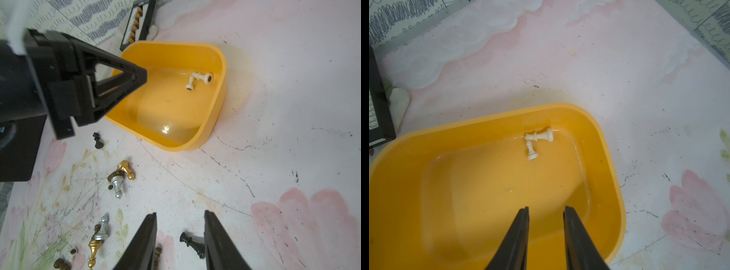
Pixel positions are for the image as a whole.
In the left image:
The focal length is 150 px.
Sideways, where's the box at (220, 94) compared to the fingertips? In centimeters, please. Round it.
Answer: 6cm to the right.
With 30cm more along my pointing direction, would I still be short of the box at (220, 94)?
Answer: No.
